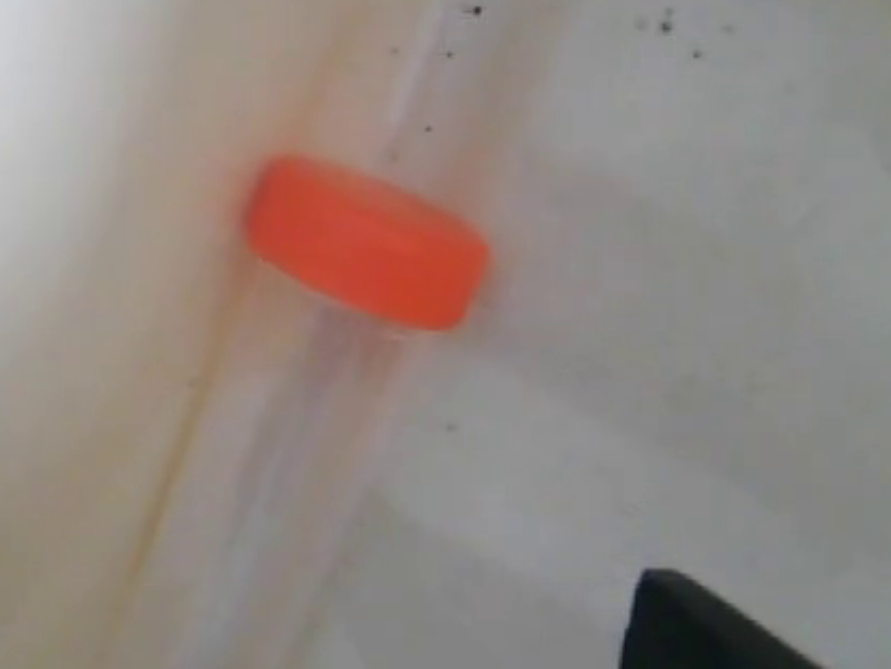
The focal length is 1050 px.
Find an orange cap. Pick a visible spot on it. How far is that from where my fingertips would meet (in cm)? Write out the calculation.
Where the fingertips would meet: pixel (292, 653), depth ≈ 12.0 cm
Orange cap: pixel (365, 243), depth ≈ 13.8 cm
Ahead = object depth − fingertip depth = 13.8 − 12.0 = 1.8 cm
Right of the fingertips ≈ 1.0 cm
Down from the fingertips ≈ -4.9 cm
Total distance = √(ahead² + right² + down²) = √(1.8² + 1.0² + (-4.9)²) = 5.3 cm
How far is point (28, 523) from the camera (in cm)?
13.6
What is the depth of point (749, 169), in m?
0.146
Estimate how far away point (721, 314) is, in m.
0.150
